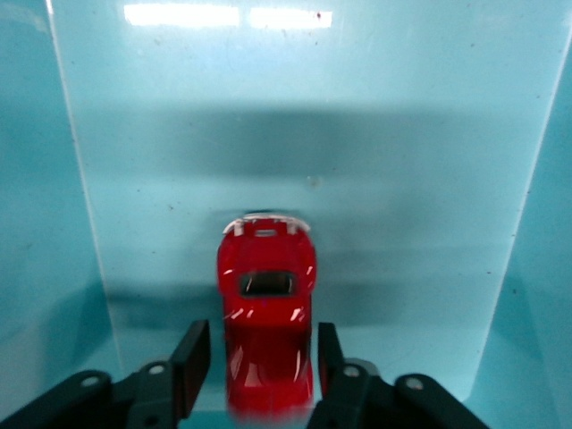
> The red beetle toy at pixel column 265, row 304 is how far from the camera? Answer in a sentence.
From the viewpoint of this photo, the red beetle toy at pixel column 265, row 304 is 5.6 inches away.
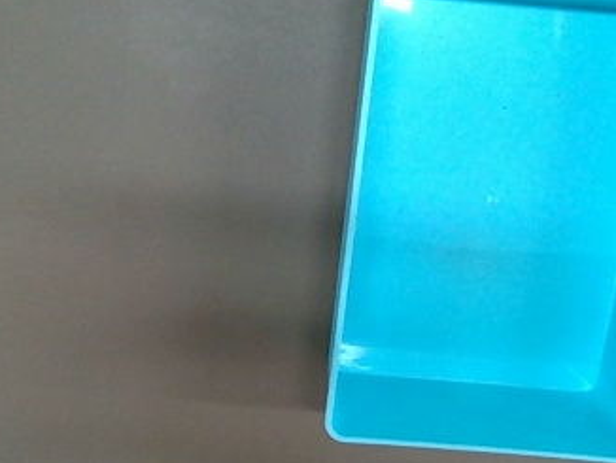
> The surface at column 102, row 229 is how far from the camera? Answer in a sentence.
From the viewpoint of this photo, the surface at column 102, row 229 is 22.1 inches away.
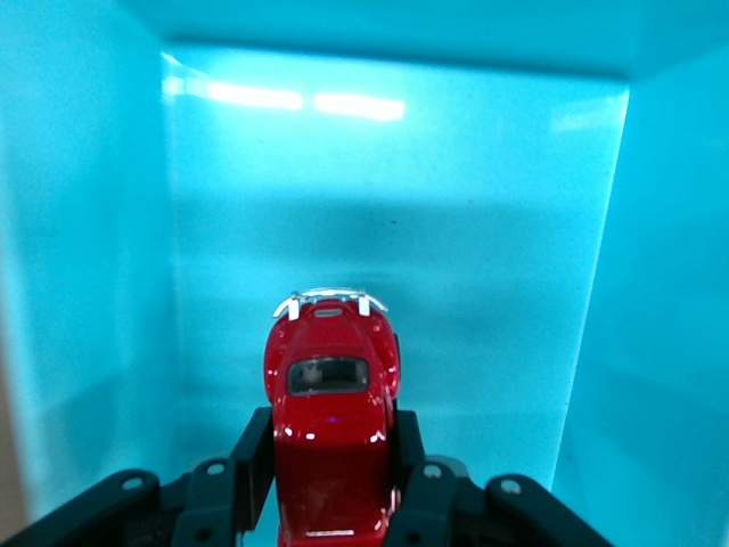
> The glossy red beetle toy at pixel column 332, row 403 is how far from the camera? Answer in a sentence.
From the viewpoint of this photo, the glossy red beetle toy at pixel column 332, row 403 is 5.3 inches away.
